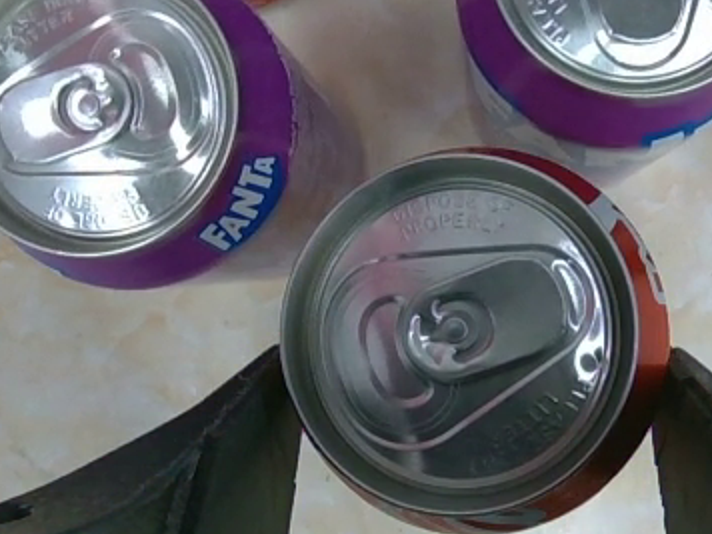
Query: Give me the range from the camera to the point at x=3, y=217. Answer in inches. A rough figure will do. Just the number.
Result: 6
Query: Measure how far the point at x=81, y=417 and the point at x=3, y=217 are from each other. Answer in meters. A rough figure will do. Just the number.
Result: 0.13
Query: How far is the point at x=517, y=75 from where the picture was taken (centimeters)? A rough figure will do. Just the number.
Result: 14
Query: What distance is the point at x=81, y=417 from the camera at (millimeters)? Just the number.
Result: 269
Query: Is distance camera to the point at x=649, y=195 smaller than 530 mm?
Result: Yes
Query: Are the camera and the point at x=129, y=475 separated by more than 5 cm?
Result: Yes
